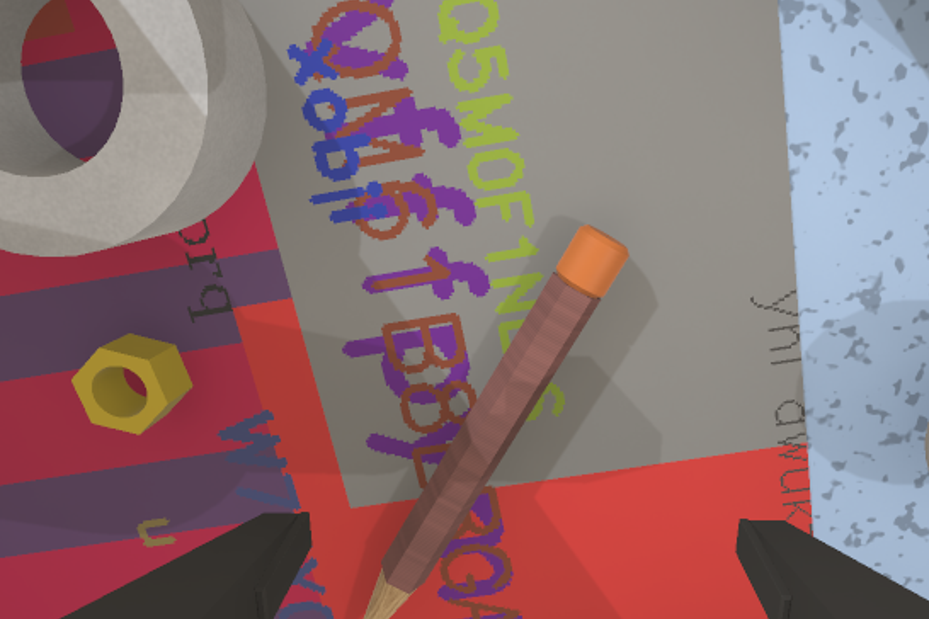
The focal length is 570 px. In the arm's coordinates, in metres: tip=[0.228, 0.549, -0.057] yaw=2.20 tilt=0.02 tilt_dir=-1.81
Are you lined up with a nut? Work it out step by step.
Nut: at (114, 390)
Spot straight below the gripper: (525, 460)
Offset right in the picture ~ -0.083 m
Offset up in the picture ~ 0.016 m
Picture right, in the arm's axes = (cos(yaw), sin(yaw)) = (cos(2.20), sin(2.20)) = (-0.589, 0.808)
Picture up, in the arm's axes = (-sin(yaw), cos(yaw)) = (-0.808, -0.589)
Move = offset right * picture right + offset up * picture up = -0.083 * (-0.589, 0.808) + 0.016 * (-0.808, -0.589) = (0.036, -0.076) m
Goal = tip + move = (0.228, 0.549) + (0.036, -0.076) = (0.264, 0.473) m
Length of the move = sqrt(0.036**2 + (-0.076)**2) = 0.084 m
Lined up (within 0.02 m)? 0.084 >= 0.02, so no
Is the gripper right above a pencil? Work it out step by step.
Pencil: at (495, 419)
Spot straight below the gripper: (525, 460)
Offset right in the picture ~ -0.006 m
Offset up in the picture ~ 0.014 m
Picture right, in the arm's axes = (cos(yaw), sin(yaw)) = (cos(2.20), sin(2.20)) = (-0.589, 0.808)
Picture up, in the arm's axes = (-sin(yaw), cos(yaw)) = (-0.808, -0.589)
Move = offset right * picture right + offset up * picture up = -0.006 * (-0.589, 0.808) + 0.014 * (-0.808, -0.589) = (-0.008, -0.013) m
Goal = tip + move = (0.228, 0.549) + (-0.008, -0.013) = (0.220, 0.536) m
Length of the move = sqrt((-0.008)**2 + (-0.013)**2) = 0.015 m
Lined up (within 0.02 m)? 0.015 < 0.02, so yes
